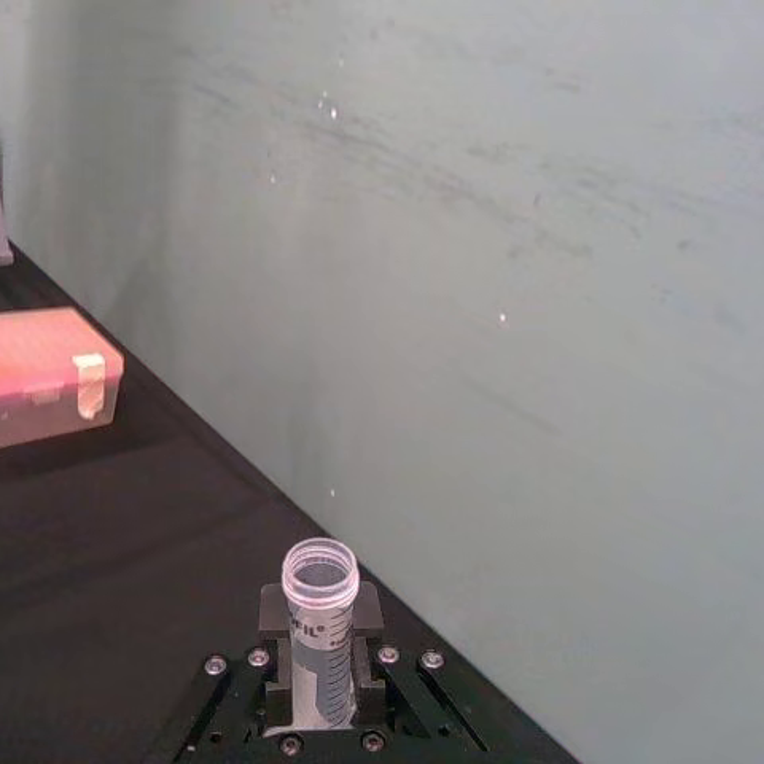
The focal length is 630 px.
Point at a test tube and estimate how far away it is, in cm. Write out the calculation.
Position in the image: (319, 565)
Edges: (290, 633), (350, 633)
Apparent span = 350 − 290 = 60 px
Real span ≈ 1.4 cm
Distance = focal length × real span ÷ apparent span = 630 × 1.4 ÷ 60 = 14.7 cm
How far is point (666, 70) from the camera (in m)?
0.526
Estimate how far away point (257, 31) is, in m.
0.845
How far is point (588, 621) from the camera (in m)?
0.671
